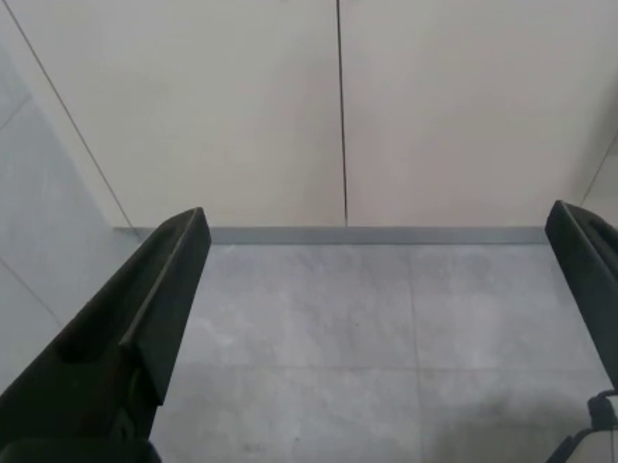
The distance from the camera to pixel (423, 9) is 58 cm.
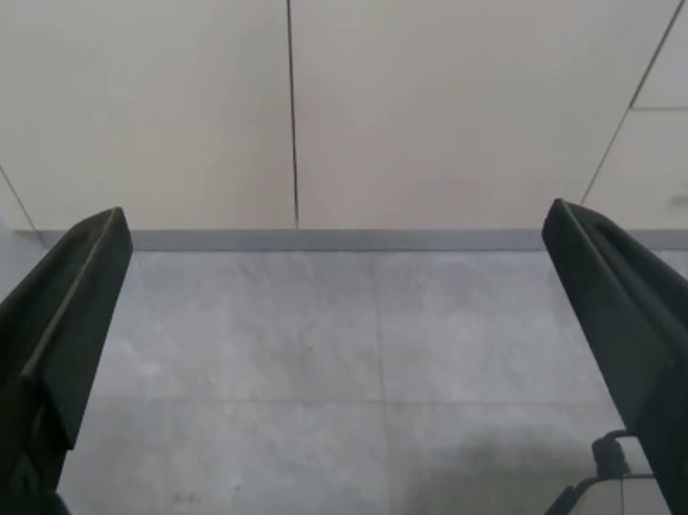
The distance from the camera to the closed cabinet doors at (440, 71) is 69 cm.
